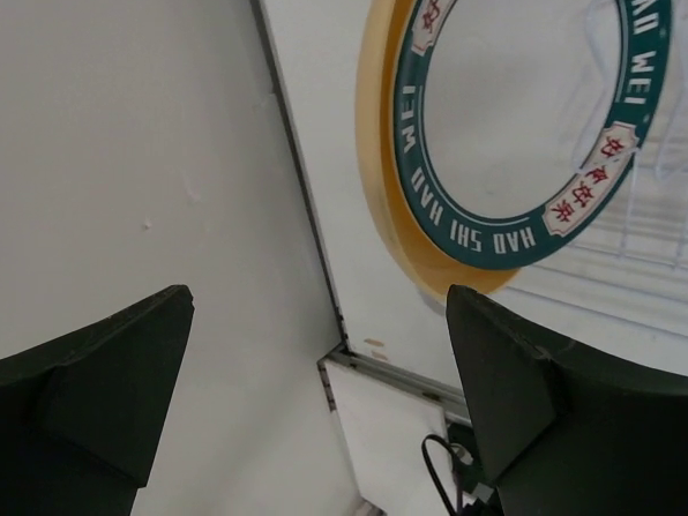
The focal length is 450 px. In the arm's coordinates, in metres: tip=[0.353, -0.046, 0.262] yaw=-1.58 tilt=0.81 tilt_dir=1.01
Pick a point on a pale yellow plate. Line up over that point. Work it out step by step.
Pale yellow plate: pixel (434, 270)
Where the gripper would land: (495, 181)
Error right in the picture ≈ 0.002 m
Error up in the picture ≈ -0.026 m
Picture right, in the arm's axes = (cos(yaw), sin(yaw)) = (cos(-1.58), sin(-1.58)) = (-0.009, -1.000)
Picture up, in the arm's axes = (-sin(yaw), cos(yaw)) = (1.000, -0.009)
Move = error right * picture right + error up * picture up = 0.002 * (-0.009, -1.000) + (-0.026) * (1.000, -0.009) = (-0.026, -0.002) m
Goal = tip + move = (0.353, -0.046) + (-0.026, -0.002) = (0.327, -0.048) m
Length of the move = sqrt((-0.026)^2 + (-0.002)^2) = 0.026 m
Lined up already (within 0.02 m)? 0.026 >= 0.02, so no
